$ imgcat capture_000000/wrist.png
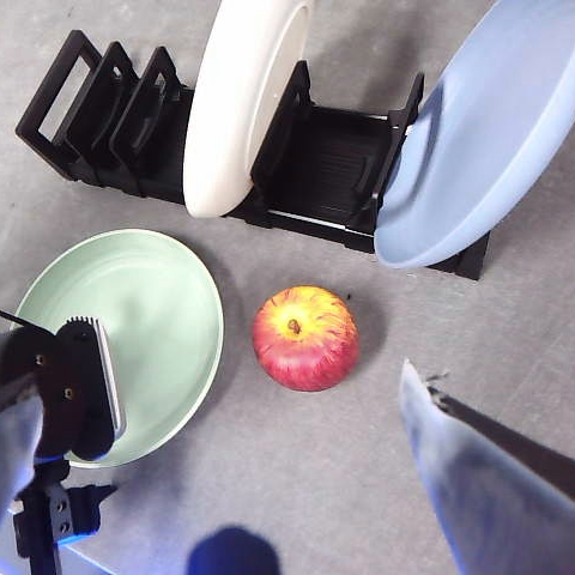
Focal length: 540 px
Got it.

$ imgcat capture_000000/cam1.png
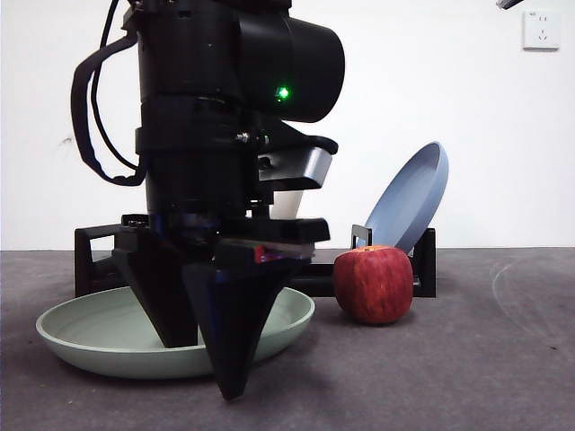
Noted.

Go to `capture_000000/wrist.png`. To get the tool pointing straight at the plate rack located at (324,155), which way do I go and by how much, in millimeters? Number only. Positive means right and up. (+86, +8)
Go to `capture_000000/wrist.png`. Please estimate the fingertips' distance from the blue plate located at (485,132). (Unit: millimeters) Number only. 299
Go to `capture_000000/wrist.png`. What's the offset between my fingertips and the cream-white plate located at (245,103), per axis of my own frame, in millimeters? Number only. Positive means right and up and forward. (+13, +57, +217)
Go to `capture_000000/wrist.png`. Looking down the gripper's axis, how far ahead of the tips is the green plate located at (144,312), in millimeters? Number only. 317
